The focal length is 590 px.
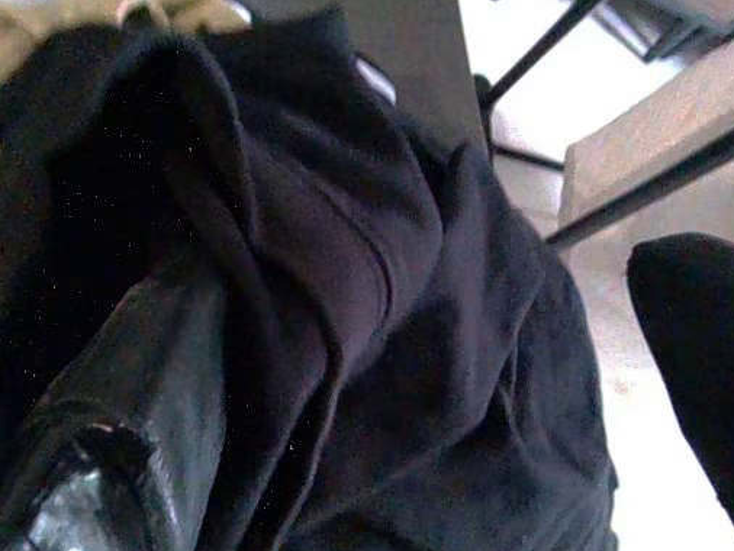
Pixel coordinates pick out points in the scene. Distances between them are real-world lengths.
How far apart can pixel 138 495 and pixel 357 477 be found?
3.32 inches

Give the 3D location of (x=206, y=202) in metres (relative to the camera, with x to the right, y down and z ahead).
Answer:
(-0.024, -0.011, 0.087)

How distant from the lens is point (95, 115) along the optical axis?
8.3 cm

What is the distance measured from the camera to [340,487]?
0.136m

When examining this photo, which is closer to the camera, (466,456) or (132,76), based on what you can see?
(132,76)

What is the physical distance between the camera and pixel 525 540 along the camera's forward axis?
0.192 meters

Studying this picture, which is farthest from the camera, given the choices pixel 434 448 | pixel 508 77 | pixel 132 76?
pixel 508 77

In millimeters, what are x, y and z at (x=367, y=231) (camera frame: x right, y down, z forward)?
(0, -8, 111)

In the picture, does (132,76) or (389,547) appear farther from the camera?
(389,547)

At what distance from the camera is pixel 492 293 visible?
0.177 metres

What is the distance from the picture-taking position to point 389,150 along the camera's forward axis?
13.3 cm

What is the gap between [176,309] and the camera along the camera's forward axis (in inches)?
2.85

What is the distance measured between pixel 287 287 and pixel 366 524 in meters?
0.095

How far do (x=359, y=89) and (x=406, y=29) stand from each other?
25.9 centimetres

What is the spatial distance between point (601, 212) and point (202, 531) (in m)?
0.622

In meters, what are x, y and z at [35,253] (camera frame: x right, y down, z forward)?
(-0.049, -0.003, 0.085)

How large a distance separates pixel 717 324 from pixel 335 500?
89mm

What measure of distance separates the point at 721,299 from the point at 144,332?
76 millimetres

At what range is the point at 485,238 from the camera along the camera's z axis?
0.182m

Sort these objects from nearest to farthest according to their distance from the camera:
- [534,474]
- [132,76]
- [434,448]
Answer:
[132,76]
[434,448]
[534,474]

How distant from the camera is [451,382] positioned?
0.145 meters

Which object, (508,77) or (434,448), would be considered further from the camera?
(508,77)

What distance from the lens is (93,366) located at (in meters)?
0.062
